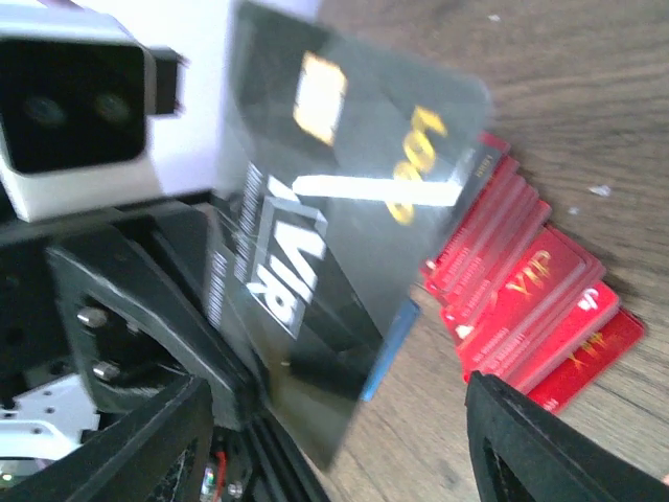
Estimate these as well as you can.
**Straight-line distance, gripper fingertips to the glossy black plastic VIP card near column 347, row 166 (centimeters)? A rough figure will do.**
6 centimeters.

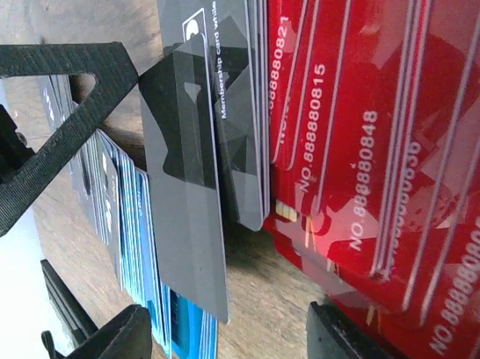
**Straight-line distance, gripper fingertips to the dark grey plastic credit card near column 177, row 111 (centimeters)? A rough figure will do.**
7 centimeters.

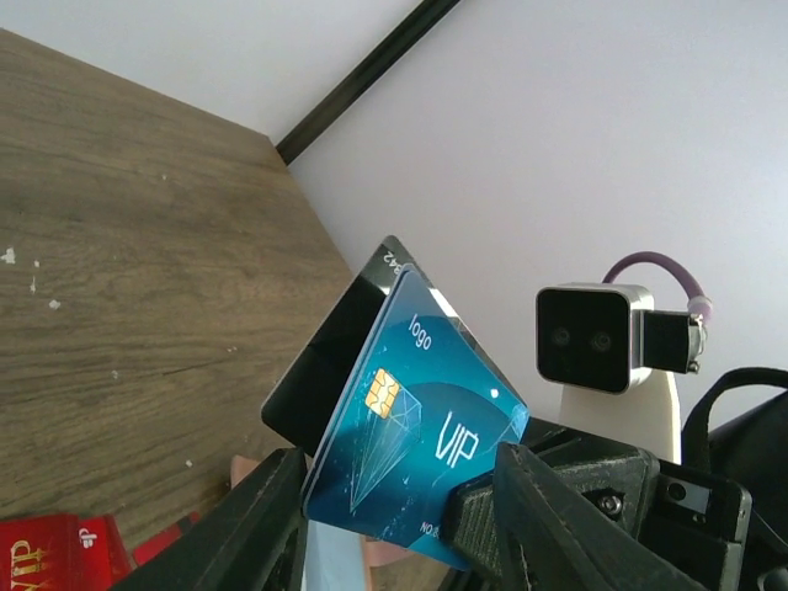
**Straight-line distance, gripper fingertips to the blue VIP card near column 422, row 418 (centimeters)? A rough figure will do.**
3 centimeters.

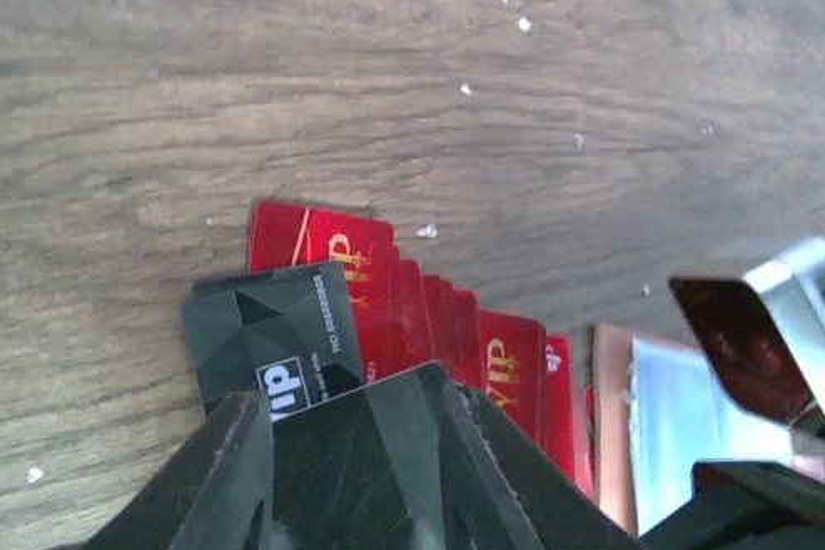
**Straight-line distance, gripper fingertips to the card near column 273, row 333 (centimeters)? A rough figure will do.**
13 centimeters.

